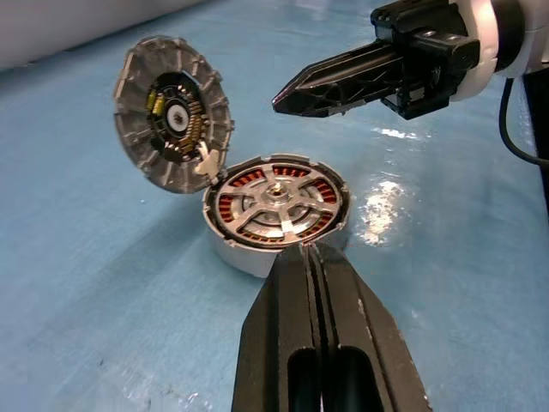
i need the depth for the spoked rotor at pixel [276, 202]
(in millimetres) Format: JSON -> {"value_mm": 213}
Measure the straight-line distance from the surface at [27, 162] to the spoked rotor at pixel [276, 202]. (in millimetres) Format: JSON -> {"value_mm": 238}
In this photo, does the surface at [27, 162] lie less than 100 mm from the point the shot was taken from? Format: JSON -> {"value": false}
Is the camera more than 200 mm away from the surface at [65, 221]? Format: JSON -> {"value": true}
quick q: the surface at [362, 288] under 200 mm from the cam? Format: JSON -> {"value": true}
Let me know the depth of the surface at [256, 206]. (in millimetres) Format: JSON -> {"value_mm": 211}
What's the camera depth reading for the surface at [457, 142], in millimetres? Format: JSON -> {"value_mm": 310}
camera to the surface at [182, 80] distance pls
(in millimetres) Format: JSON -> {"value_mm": 204}
